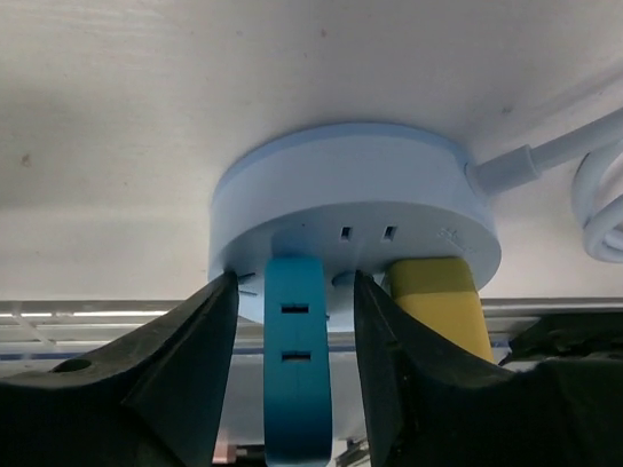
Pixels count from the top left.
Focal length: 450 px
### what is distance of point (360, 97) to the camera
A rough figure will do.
12 cm

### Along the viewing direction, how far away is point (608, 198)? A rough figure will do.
17 cm

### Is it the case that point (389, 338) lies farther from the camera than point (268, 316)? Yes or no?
no

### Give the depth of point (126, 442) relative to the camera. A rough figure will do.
6 cm

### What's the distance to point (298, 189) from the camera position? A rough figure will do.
12 cm

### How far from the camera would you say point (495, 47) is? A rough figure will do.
11 cm

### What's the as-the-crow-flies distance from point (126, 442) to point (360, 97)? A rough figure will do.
10 cm

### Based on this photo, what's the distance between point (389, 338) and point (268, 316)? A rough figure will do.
5 cm

